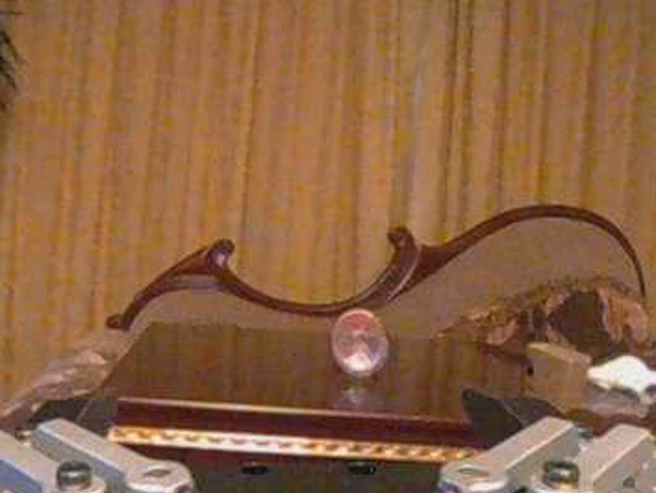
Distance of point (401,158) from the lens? 287.0 cm
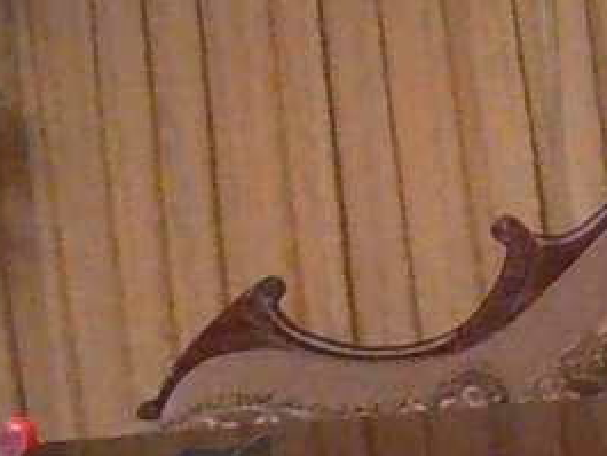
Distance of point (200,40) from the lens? 268.0 cm
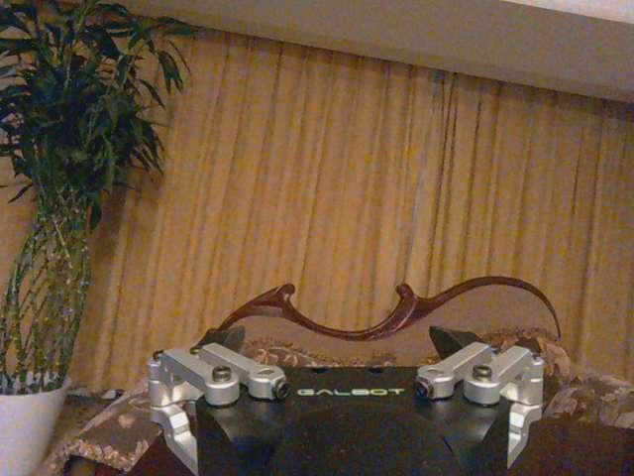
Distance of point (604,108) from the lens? 257.5 cm
